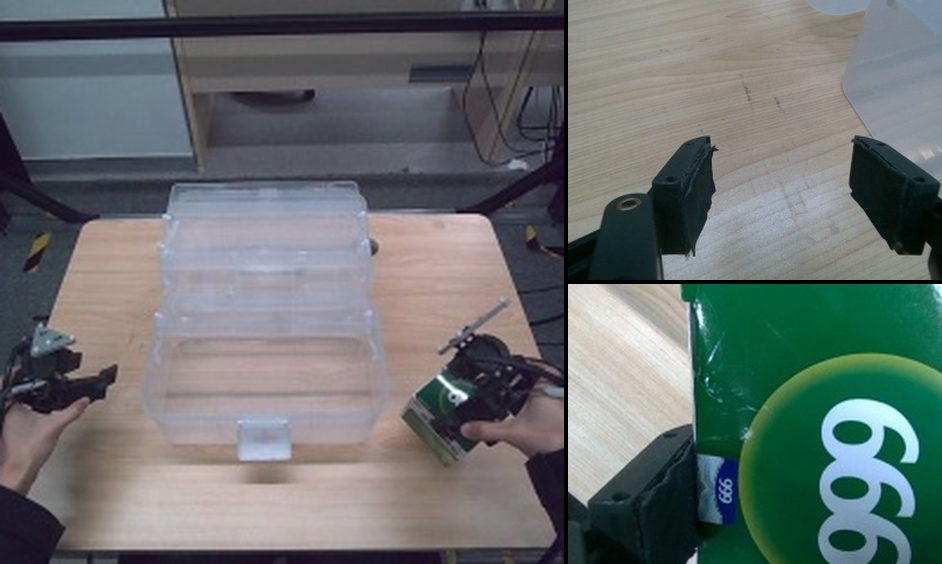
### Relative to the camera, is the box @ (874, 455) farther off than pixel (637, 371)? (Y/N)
N

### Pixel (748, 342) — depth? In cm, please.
7.9

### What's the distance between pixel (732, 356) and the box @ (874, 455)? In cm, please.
3.5

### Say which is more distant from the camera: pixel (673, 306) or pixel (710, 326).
pixel (673, 306)

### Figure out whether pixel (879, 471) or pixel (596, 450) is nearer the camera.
pixel (879, 471)

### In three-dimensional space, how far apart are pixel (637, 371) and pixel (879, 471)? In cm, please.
19.3

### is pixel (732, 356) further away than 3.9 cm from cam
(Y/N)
Y

